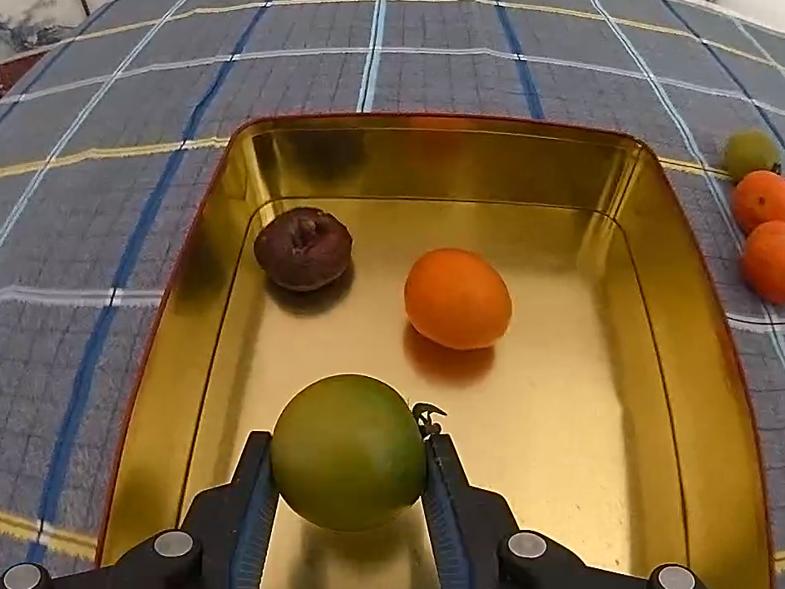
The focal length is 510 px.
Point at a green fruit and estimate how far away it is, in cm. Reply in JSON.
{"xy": [346, 447], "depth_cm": 10.7}
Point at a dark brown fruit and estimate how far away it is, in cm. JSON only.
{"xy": [304, 248], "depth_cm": 19.4}
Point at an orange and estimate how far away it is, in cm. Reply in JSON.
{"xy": [457, 300], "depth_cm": 16.7}
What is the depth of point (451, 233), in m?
0.220
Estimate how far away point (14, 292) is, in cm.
22.3
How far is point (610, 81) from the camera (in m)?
0.294
